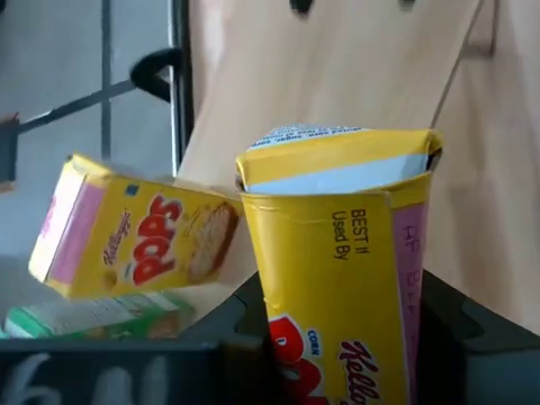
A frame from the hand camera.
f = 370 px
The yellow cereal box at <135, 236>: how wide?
approx. 69 millimeters
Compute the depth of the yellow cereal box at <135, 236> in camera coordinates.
approx. 211 millimeters
